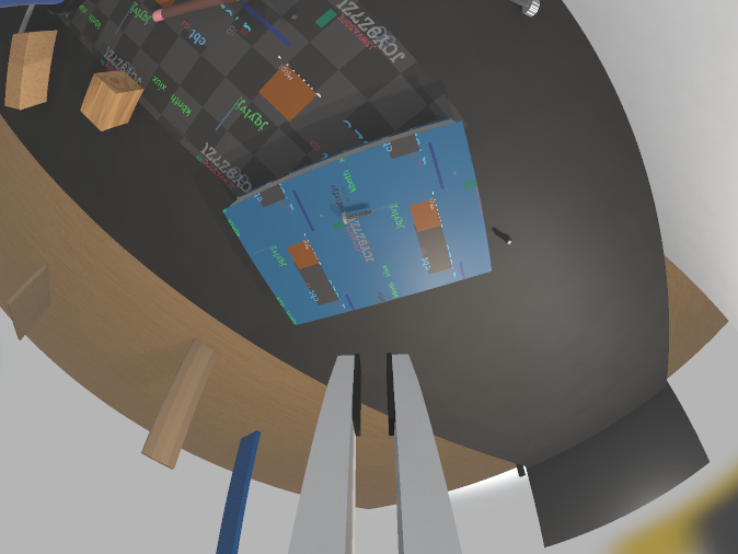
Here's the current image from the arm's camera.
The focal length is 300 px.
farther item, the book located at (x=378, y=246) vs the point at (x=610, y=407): The point at (x=610, y=407)
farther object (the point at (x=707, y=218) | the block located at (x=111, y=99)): The point at (x=707, y=218)
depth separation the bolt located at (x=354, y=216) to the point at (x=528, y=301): 10.1 cm
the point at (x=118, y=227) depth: 27.9 cm
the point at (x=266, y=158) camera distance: 24.2 cm
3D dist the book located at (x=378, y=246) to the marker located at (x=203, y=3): 27.0 cm
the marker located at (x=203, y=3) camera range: 14.6 cm
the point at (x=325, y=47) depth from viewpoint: 18.8 cm
